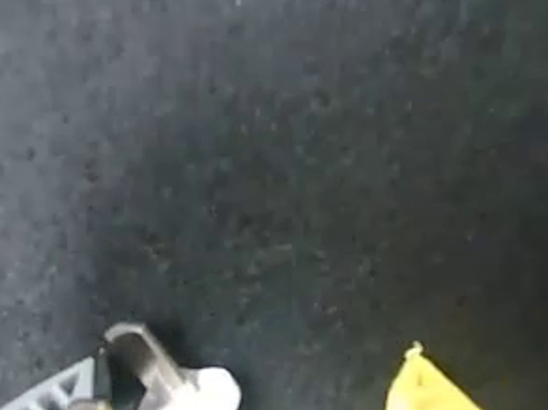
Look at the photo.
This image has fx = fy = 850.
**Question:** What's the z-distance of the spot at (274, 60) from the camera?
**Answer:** about 10.8 centimetres

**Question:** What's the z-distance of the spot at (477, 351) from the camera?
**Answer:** about 12.6 centimetres

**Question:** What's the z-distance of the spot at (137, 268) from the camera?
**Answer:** about 11.5 centimetres

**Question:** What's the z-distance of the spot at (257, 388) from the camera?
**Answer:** about 12.3 centimetres

